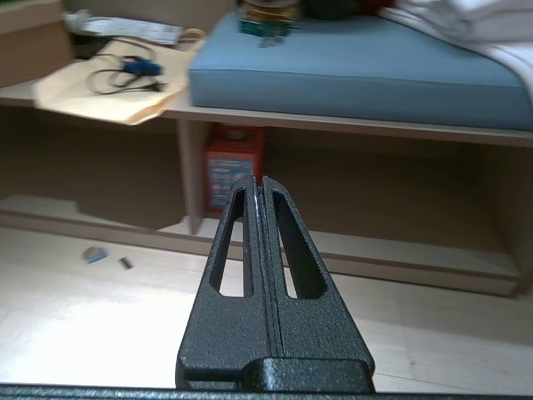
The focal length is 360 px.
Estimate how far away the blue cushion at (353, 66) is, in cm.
63.2
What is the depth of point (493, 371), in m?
0.72
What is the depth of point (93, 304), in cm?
85.8
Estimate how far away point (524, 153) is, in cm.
83.9
